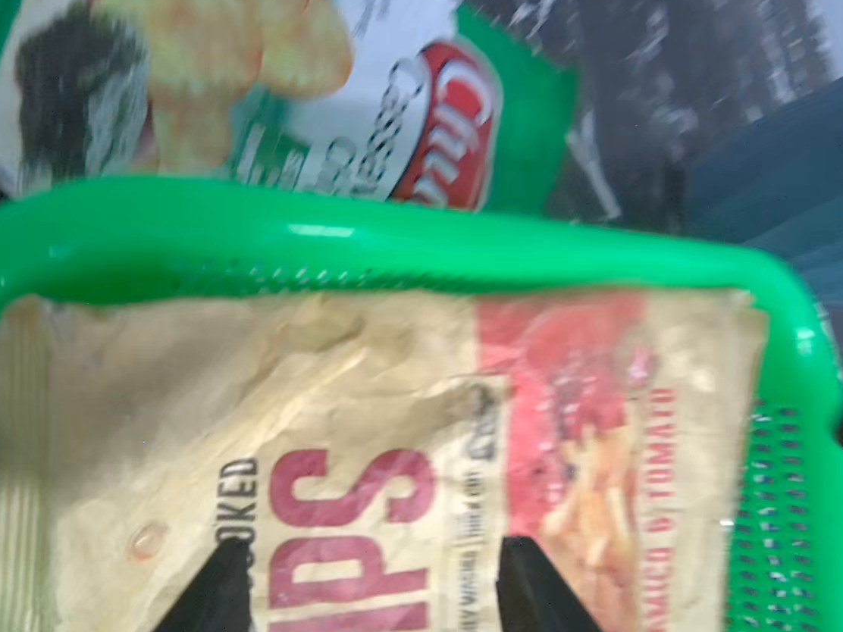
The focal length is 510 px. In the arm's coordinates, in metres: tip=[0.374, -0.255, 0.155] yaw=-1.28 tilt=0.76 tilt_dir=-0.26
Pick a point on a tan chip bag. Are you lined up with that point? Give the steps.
Tan chip bag: pixel (355, 430)
Spot straight below the gripper: (284, 487)
Offset right in the picture ≈ 0.021 m
Offset up in the picture ≈ 0.016 m
Picture right, in the arm's axes = (cos(yaw), sin(yaw)) = (cos(-1.28), sin(-1.28)) = (0.287, -0.958)
Picture up, in the arm's axes = (-sin(yaw), cos(yaw)) = (0.958, 0.287)
Move = offset right × picture right + offset up × picture up = 0.021 × (0.287, -0.958) + 0.016 × (0.958, 0.287) = (0.021, -0.016) m
Goal = tip + move = (0.374, -0.255) + (0.021, -0.016) = (0.395, -0.271) m
Length of the move = √(0.021² + (-0.016)²) = 0.026 m
Lined up (within 0.02 m)? 0.026 ≥ 0.02, so no
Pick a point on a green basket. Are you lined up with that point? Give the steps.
Green basket: pixel (107, 241)
Spot straight below the gripper: (284, 487)
Offset right in the picture ≈ -0.052 m
Offset up in the picture ≈ 0.065 m
Picture right, in the arm's axes = (cos(yaw), sin(yaw)) = (cos(-1.28), sin(-1.28)) = (0.287, -0.958)
Picture up, in the arm's axes = (-sin(yaw), cos(yaw)) = (0.958, 0.287)
Move = offset right × picture right + offset up × picture up = -0.052 × (0.287, -0.958) + 0.065 × (0.958, 0.287) = (0.047, 0.068) m
Goal = tip + move = (0.374, -0.255) + (0.047, 0.068) = (0.421, -0.187) m
Length of the move = √(0.047² + 0.068²) = 0.083 m
Lined up (within 0.02 m)? 0.083 ≥ 0.02, so no
